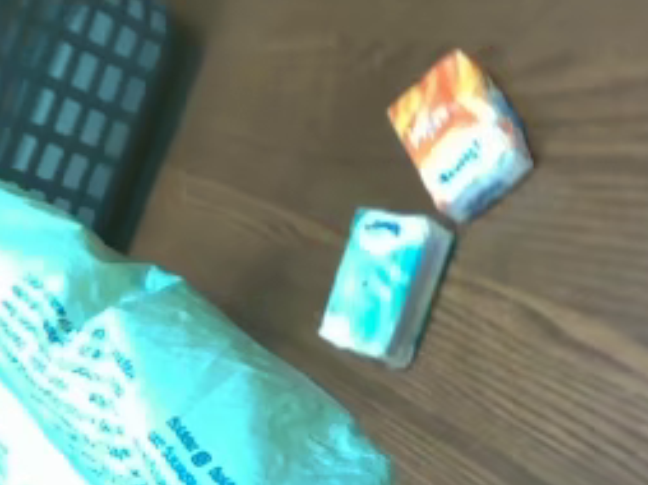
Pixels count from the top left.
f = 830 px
Not the length, the width: how wide is the orange box @ column 457, row 123, in cm? 5.4 centimeters
depth from camera for the orange box @ column 457, row 123
Use cm. 41.0 centimeters
